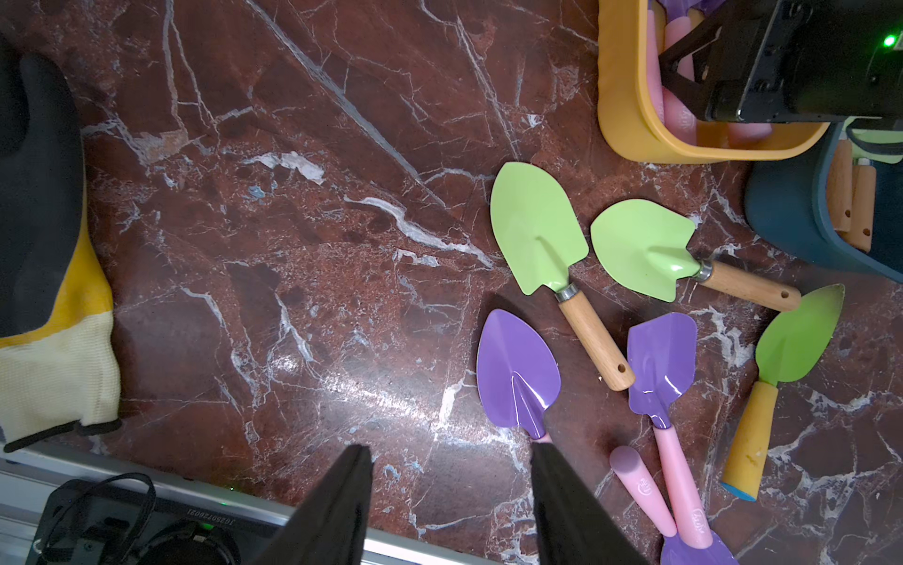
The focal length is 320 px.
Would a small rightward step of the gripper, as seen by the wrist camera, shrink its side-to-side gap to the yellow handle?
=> Yes
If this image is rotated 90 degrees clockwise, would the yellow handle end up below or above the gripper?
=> Below
